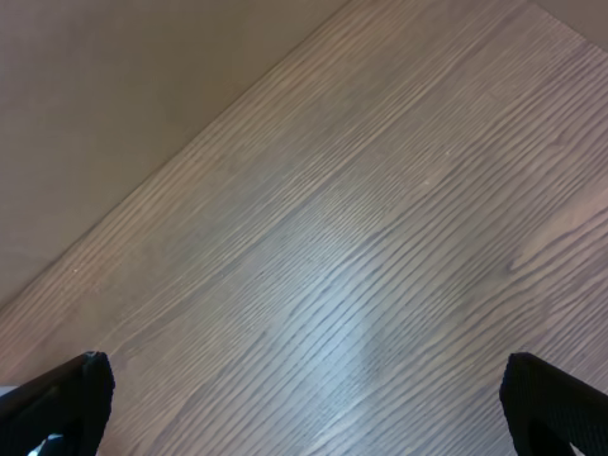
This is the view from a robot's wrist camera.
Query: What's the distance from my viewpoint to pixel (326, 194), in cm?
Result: The camera is 49.1 cm from pixel (326, 194).
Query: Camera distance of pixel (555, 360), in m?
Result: 0.406 m, roughly.
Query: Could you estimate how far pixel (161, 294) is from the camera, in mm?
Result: Around 501 mm.
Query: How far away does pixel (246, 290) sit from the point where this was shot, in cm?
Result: About 48.2 cm.
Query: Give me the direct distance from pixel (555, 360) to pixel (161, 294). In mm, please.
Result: About 437 mm.
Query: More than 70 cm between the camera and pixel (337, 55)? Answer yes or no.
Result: No
